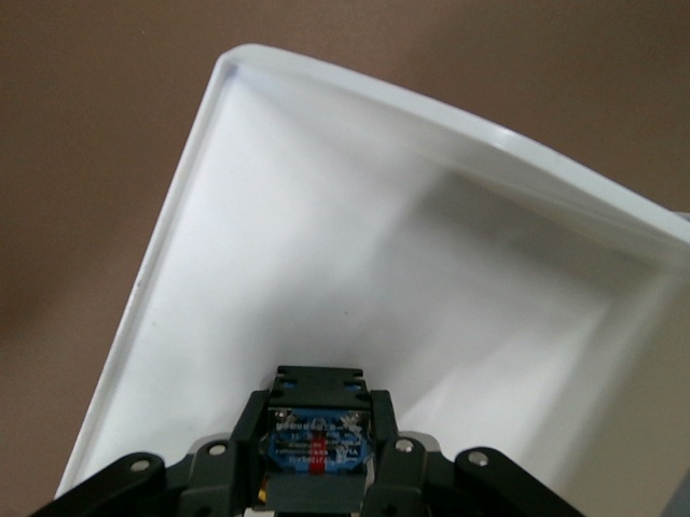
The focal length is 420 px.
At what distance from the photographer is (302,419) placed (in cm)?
13.4

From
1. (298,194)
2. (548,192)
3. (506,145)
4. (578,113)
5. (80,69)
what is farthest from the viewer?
(578,113)

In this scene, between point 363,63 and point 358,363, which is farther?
point 363,63

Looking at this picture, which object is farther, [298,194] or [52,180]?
[52,180]

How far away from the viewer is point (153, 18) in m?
0.311

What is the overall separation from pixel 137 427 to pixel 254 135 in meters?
0.126

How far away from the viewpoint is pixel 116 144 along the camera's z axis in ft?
1.070

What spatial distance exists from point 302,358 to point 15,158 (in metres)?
0.304

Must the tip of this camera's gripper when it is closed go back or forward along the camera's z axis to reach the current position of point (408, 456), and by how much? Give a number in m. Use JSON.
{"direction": "back", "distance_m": 0.052}

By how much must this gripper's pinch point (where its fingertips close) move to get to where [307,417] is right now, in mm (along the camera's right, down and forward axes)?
(-2, -9, -30)

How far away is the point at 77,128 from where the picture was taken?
0.320 m

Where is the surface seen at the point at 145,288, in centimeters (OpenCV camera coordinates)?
(-7.7, 1.1, 15.9)

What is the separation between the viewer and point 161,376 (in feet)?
0.553

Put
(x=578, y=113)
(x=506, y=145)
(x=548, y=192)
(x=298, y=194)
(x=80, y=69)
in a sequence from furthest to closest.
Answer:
(x=578, y=113) → (x=80, y=69) → (x=298, y=194) → (x=548, y=192) → (x=506, y=145)

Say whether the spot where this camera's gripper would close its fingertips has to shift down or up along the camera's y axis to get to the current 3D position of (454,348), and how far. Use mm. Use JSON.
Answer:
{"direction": "up", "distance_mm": 22}

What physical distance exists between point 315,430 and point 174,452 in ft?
0.247

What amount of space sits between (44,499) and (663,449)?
479mm

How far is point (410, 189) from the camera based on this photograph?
0.527ft

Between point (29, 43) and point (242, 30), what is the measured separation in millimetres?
154

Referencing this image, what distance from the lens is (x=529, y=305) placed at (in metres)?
0.172

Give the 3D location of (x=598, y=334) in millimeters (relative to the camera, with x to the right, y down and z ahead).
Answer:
(99, 29, 163)

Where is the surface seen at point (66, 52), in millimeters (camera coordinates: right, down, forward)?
(-210, -156, 309)

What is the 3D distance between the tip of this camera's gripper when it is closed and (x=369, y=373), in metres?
0.026

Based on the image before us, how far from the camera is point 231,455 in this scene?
0.370ft

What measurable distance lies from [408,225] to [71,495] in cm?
13.1

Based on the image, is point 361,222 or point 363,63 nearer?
point 361,222

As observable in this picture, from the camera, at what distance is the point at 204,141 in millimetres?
148
